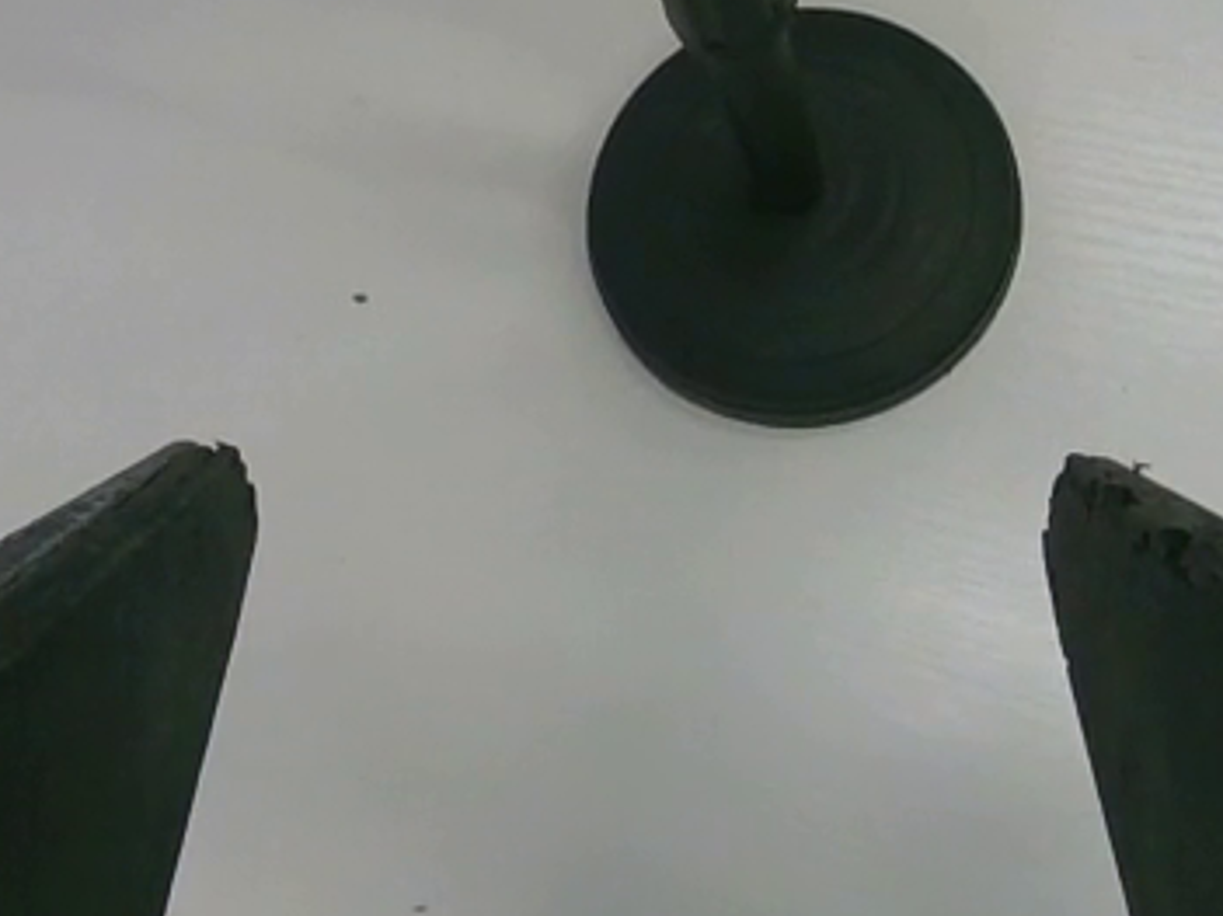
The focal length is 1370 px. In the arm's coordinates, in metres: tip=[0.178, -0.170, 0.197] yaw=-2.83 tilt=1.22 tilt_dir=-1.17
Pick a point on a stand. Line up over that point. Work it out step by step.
Stand: at (806, 182)
Spot straight below the gripper: (836, 643)
Offset right in the image ≈ 0.001 m
Offset up in the image ≈ 0.104 m
Image right, in the arm's axes = (cos(yaw), sin(yaw)) = (cos(-2.83), sin(-2.83)) = (-0.952, -0.307)
Image up, in the arm's axes = (-sin(yaw), cos(yaw)) = (0.307, -0.952)
Move = offset right × image right + offset up × image up = 0.001 × (-0.952, -0.307) + 0.104 × (0.307, -0.952) = (0.031, -0.099) m
New position = tip + move = (0.178, -0.170) + (0.031, -0.099) = (0.209, -0.269) m
Distance to move = √(0.031² + (-0.099)²) = 0.104 m
Lined up before moving (within 0.02 m)? 0.104 ≥ 0.02, so no
